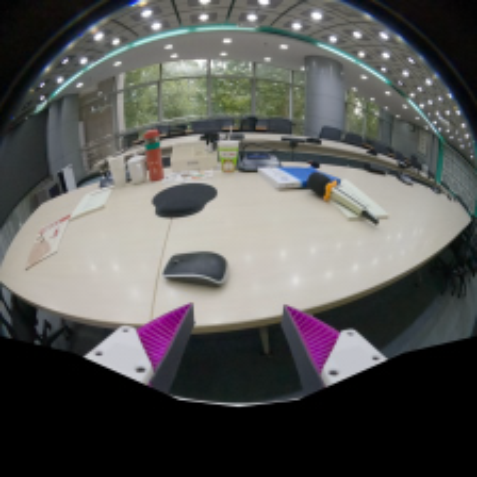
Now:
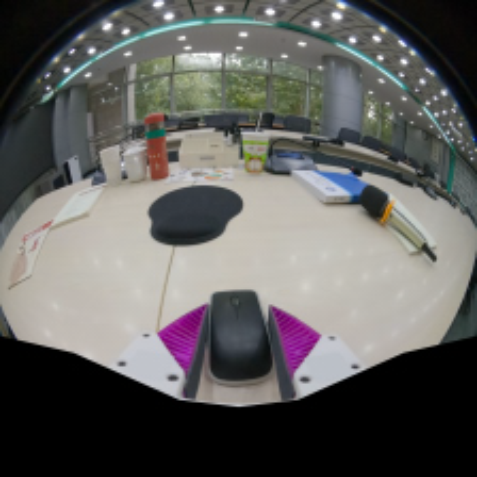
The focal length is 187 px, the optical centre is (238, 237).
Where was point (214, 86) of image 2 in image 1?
[200, 90]
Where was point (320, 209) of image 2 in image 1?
[275, 195]
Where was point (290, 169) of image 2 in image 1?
[257, 167]
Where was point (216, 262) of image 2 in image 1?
[197, 224]
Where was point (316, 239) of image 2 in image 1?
[264, 210]
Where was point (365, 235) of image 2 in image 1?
[306, 207]
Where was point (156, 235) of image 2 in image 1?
[159, 213]
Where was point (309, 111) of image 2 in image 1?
[294, 112]
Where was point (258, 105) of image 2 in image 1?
[245, 107]
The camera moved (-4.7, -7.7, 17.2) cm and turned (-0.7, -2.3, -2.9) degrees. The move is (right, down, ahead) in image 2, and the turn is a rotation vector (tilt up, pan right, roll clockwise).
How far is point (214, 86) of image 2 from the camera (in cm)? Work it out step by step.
In image 1: (200, 90)
Lens distortion: too large to triangulate
Depth by eye: about 369.9 cm
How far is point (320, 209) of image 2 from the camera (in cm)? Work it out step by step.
In image 1: (275, 195)
Lens distortion: too large to triangulate
Depth by eye: about 40.2 cm
